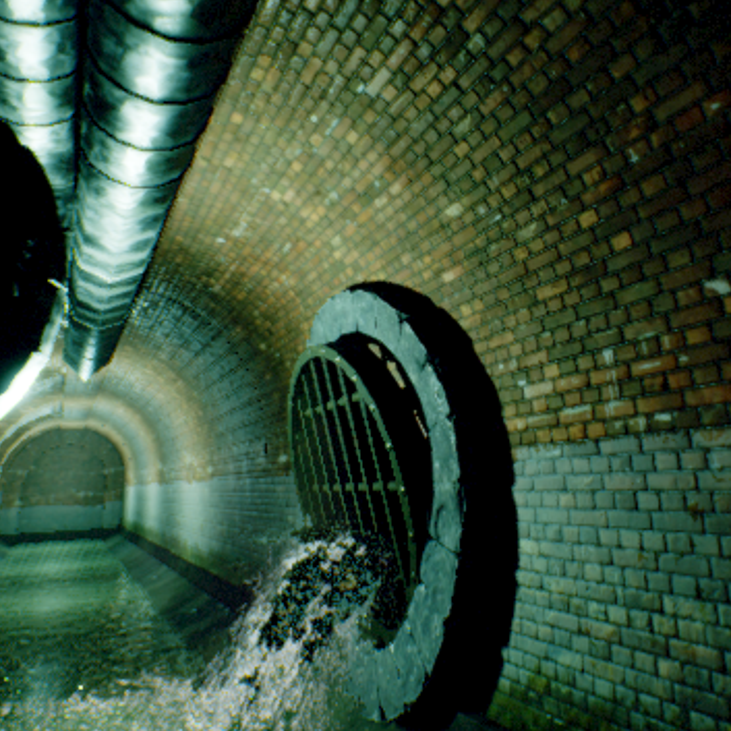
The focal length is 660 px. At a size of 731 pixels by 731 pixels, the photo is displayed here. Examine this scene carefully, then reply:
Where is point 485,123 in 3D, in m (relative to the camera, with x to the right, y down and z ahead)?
(0.70, -1.41, 3.63)

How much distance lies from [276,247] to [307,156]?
172 centimetres

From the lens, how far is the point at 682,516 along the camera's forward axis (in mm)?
3035

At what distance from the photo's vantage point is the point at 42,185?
4.46 metres

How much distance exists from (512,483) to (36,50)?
3.57 m

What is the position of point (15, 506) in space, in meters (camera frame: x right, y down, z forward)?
(-14.34, 5.59, 30.68)

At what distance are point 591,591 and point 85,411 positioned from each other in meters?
22.5

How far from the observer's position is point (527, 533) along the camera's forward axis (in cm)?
415

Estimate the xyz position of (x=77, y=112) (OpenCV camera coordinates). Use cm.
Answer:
(-171, -154, 406)

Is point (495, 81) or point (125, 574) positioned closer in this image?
point (495, 81)

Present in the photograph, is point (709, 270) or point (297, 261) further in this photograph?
point (297, 261)

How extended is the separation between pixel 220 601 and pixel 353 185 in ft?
26.8

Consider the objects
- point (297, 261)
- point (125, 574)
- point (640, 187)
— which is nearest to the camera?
point (640, 187)

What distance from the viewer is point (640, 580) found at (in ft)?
10.8

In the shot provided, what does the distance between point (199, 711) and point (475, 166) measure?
586cm

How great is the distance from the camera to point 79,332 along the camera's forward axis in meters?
8.08

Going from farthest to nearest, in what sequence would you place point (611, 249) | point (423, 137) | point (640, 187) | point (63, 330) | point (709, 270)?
1. point (63, 330)
2. point (423, 137)
3. point (611, 249)
4. point (640, 187)
5. point (709, 270)

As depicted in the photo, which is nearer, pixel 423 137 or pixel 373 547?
pixel 423 137

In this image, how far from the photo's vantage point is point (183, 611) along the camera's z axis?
11.7 meters

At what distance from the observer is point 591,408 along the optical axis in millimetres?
3594

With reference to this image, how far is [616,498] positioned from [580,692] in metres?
1.09

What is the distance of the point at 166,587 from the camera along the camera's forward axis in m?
14.4

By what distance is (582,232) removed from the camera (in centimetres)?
345
